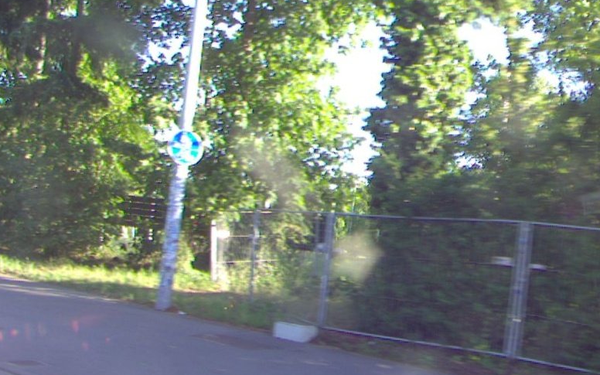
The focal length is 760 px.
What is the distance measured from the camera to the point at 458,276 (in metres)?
10.6

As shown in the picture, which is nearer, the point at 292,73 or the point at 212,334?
the point at 212,334

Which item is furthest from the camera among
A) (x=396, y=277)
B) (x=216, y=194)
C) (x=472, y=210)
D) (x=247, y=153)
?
(x=247, y=153)

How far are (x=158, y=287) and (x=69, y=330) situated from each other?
6.63 meters

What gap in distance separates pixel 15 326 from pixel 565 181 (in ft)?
26.5

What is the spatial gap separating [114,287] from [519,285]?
390 inches

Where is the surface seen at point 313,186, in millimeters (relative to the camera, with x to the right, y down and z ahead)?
(403, 0, 20320)

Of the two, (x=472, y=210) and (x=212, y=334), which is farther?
(x=212, y=334)

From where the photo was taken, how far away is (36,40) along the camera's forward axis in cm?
2020

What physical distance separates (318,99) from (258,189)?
8.63 feet

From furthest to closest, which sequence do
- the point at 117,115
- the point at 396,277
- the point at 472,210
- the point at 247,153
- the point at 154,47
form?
the point at 117,115
the point at 154,47
the point at 247,153
the point at 396,277
the point at 472,210

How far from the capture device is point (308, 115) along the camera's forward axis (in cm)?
2036

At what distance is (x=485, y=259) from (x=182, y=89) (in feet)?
34.0

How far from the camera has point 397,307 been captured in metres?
12.0

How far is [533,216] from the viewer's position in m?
10.5

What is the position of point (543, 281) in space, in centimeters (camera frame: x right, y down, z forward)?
(330, 122, 995)

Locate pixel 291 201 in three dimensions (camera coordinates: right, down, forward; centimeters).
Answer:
(-15, 36, 2004)

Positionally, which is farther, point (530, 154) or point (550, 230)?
point (530, 154)

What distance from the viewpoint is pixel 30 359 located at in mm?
8821

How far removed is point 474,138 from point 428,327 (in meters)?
3.41

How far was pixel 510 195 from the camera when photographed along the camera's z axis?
11959mm

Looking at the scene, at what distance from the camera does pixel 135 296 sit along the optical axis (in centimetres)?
1601

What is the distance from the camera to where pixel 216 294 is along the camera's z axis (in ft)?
56.0
